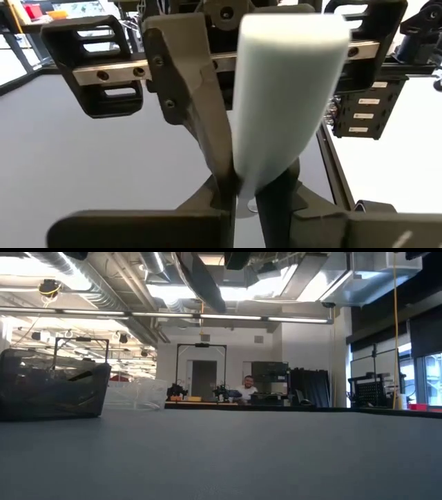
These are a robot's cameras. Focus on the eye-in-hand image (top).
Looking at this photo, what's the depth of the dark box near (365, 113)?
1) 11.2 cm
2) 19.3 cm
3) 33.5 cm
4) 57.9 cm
4)

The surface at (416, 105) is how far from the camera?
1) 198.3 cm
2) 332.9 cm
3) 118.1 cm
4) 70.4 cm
1)

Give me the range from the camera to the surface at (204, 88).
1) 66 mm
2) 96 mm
2)

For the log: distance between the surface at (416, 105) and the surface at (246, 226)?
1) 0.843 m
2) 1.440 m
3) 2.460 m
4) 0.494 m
3)

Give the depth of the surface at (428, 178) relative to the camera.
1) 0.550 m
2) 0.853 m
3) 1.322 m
3)

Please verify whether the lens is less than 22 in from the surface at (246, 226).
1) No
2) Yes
2)

